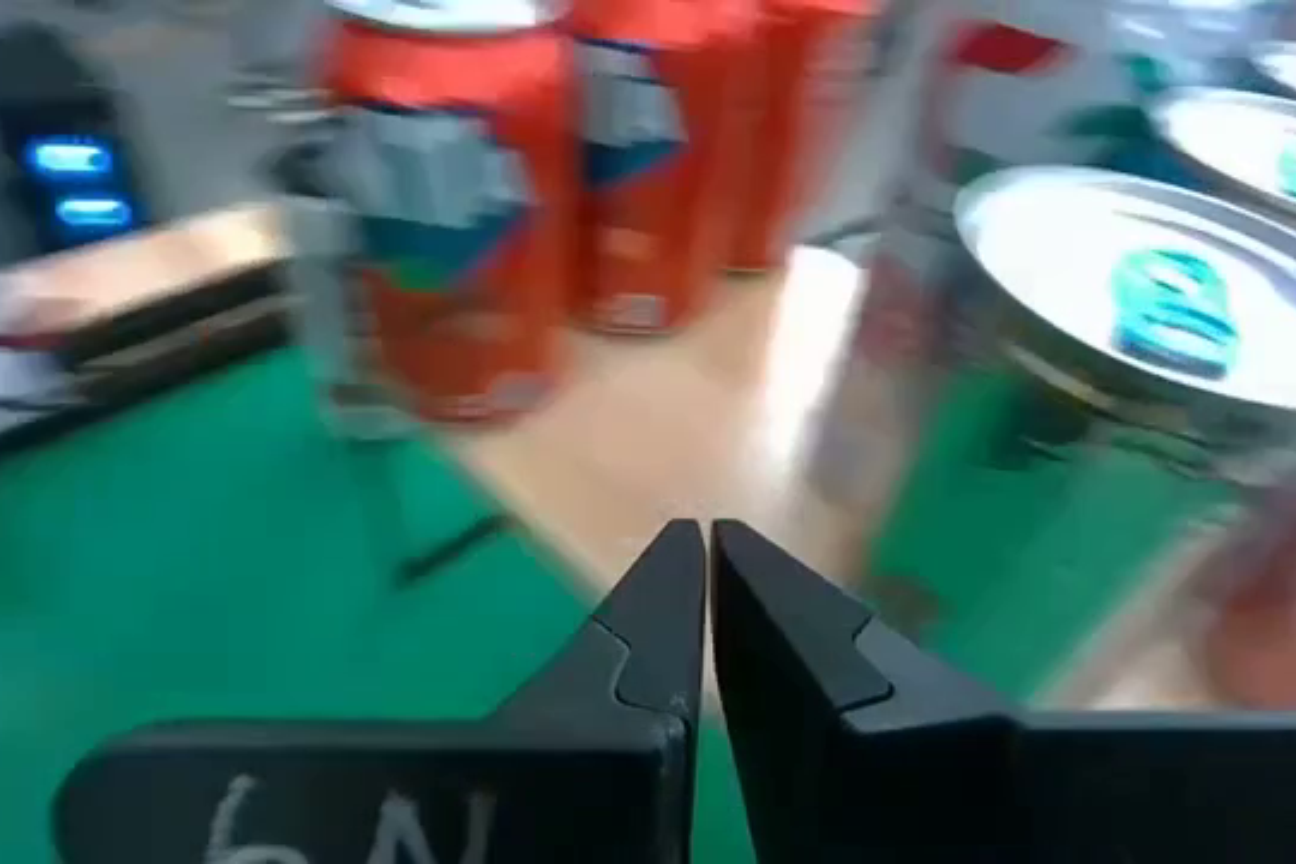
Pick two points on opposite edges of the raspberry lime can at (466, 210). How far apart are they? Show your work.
Actual size: about 5.9 cm
Endpoints: (354, 210), (577, 210)
Apparent size = 577 - 354 = 223 px
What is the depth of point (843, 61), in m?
0.269
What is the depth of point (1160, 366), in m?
0.086
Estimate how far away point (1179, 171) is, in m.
0.127
